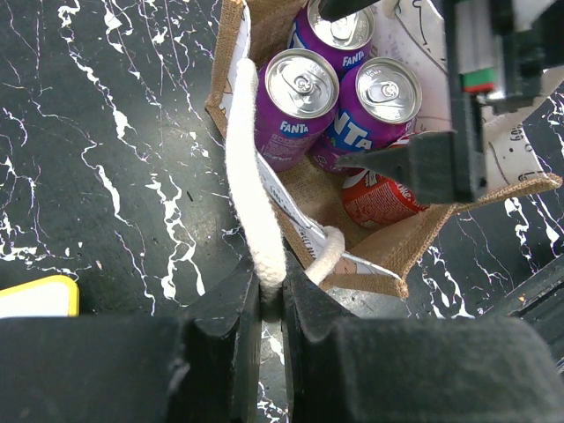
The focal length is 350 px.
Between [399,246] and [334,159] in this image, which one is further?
[334,159]

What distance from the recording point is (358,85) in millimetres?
248

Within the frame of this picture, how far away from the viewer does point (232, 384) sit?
0.202 feet

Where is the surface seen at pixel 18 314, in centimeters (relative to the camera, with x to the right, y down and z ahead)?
(-18.6, 7.3, 24.7)

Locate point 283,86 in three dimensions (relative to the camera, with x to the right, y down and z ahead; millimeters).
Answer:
(5, -87, 236)

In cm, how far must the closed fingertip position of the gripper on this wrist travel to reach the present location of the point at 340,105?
15.8

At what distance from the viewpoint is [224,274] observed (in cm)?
31.9

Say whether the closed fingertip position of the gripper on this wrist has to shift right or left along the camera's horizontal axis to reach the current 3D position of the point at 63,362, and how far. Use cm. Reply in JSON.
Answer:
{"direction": "left", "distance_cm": 1.7}

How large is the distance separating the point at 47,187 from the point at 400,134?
0.303 metres

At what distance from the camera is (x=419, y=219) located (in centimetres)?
22.6

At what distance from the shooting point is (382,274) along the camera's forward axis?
19.5cm

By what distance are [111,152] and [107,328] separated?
325mm

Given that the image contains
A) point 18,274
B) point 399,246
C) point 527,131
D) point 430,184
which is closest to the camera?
point 430,184

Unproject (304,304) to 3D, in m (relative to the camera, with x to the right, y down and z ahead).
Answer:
(0.007, 0.023, 0.087)

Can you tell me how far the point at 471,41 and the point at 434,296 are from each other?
0.313 m

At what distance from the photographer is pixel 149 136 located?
0.329 meters

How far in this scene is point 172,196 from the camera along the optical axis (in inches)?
12.71

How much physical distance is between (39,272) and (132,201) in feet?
0.317

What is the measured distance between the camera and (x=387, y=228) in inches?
10.89

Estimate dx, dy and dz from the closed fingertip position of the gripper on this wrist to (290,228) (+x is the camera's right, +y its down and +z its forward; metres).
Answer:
(0.015, -0.006, 0.157)

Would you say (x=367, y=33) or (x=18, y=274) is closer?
(x=367, y=33)

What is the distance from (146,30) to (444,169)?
35.2cm

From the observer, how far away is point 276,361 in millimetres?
314

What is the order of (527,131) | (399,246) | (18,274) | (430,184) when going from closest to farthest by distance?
1. (430,184)
2. (399,246)
3. (18,274)
4. (527,131)

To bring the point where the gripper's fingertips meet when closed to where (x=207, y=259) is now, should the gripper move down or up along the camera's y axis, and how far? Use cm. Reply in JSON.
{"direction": "down", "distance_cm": 2.3}

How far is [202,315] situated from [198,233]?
249 mm

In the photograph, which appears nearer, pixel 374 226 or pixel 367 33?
pixel 367 33
